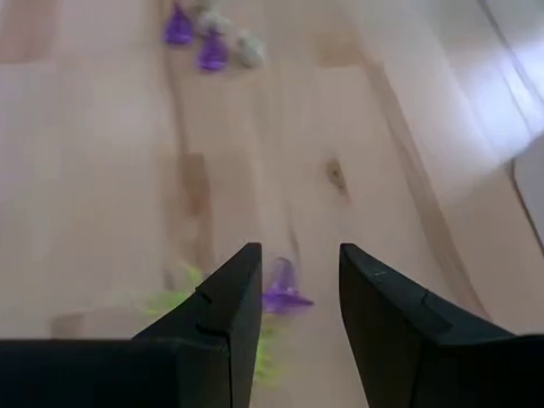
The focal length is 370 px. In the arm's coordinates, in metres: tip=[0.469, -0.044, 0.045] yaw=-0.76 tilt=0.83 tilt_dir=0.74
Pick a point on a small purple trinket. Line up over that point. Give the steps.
Small purple trinket: pixel (283, 299)
Going straight down, the gripper lands at: (290, 299)
Gap right in the picture ≈ -0.003 m
Gap up in the picture ≈ 0.000 m
Picture right, in the arm's axes = (cos(yaw), sin(yaw)) = (cos(-0.76), sin(-0.76)) = (0.725, -0.689)
Picture up, in the arm's axes = (-sin(yaw), cos(yaw)) = (0.689, 0.725)
Move = gap right * picture right + gap up * picture up = -0.003 * (0.725, -0.689) + 0.000 * (0.689, 0.725) = (-0.002, 0.002) m
Goal = tip + move = (0.469, -0.044) + (-0.002, 0.002) = (0.467, -0.042) m
Distance to move = sqrt((-0.002)^2 + 0.002^2) = 0.003 m
Lined up already (within 0.02 m)? 0.003 < 0.02, so yes
